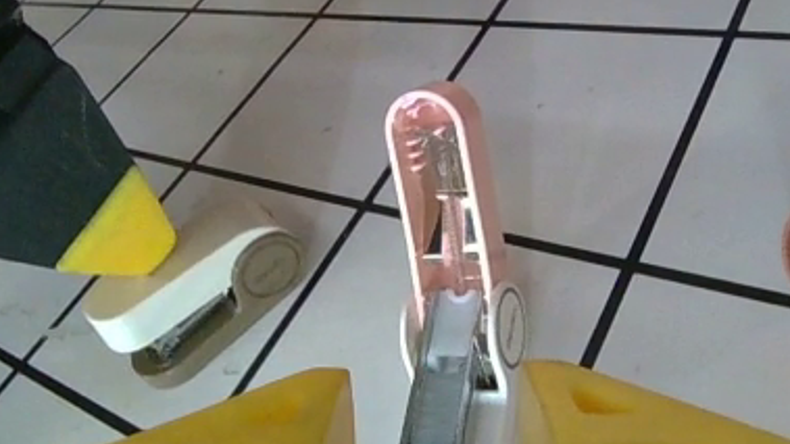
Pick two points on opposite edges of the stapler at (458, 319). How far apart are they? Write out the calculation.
Physical span ≈ 3.3 cm
Endpoints: (404, 320), (527, 319)
Apparent span = sqrt((527 - 404)^2 + (320 - 319)^2) = 123 px
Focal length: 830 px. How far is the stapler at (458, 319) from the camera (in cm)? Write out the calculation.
Depth = focal length * physical span / apparent span = 830 * 3.3 / 123 = 22.3 cm
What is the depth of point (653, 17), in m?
0.308
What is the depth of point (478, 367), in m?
0.209
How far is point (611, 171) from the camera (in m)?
0.261
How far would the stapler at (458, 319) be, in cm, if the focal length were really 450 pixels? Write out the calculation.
Depth = focal length * physical span / apparent span = 450 * 3.3 / 123 = 12.1 cm
